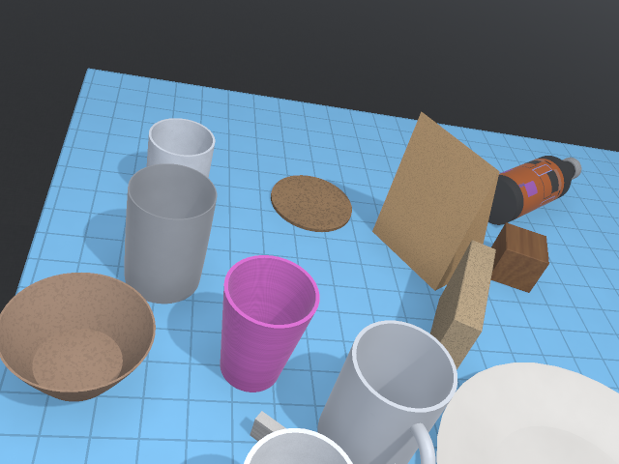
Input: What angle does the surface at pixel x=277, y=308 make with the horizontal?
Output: 83°
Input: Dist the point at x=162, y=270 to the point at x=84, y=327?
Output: 3 inches
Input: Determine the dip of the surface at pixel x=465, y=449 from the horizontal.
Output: 26°
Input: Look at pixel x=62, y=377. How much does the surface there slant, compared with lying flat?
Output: 0°
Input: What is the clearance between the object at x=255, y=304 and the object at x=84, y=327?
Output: 2 inches
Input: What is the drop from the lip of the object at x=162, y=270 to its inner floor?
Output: 4 inches
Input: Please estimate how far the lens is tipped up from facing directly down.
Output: 50°
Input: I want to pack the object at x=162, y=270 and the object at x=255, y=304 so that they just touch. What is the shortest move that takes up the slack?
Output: 2 inches
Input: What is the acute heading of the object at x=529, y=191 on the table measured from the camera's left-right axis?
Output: 39°
